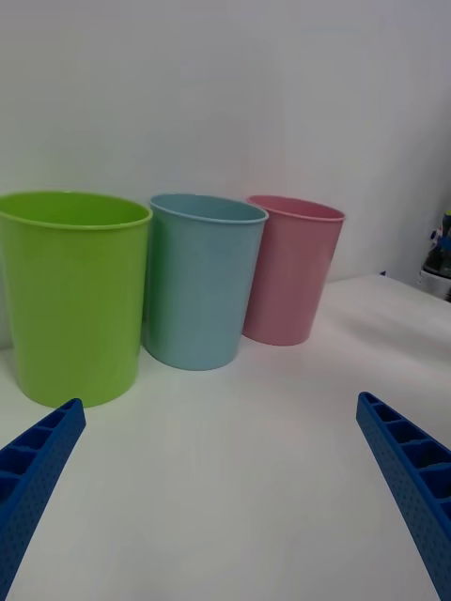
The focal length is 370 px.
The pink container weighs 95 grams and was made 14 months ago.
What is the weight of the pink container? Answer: The pink container weighs 95 grams.
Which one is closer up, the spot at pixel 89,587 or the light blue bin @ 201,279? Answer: The spot at pixel 89,587 is nearer the lens.
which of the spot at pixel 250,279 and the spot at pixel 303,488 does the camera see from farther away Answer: The spot at pixel 250,279 is the farther one.
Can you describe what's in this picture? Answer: Three colorful, open-topped bins stand in a row on a white surface against a pale wall, with blue gripper fingers at the left and right edges.
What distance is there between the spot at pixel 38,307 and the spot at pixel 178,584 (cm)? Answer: ~28.1cm
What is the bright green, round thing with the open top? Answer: It is a bin, shaped like a small wastebasket.
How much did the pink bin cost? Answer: Can't tell from the photo.
